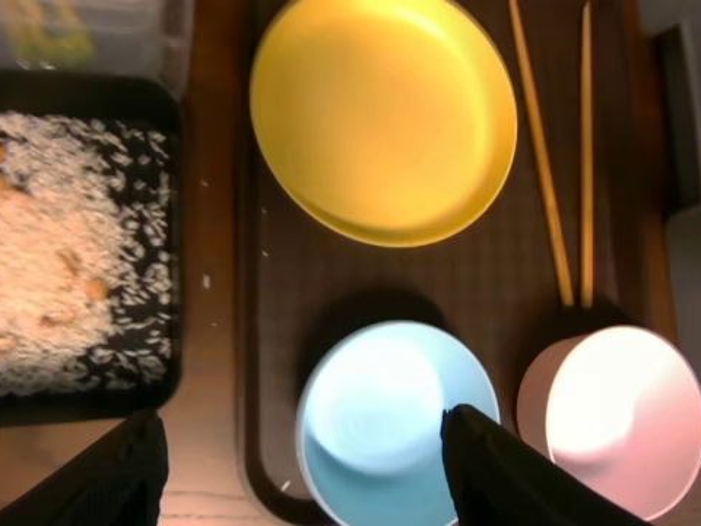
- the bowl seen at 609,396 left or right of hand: Right.
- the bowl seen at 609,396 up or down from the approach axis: Down.
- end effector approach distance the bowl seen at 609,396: 18.8 cm.
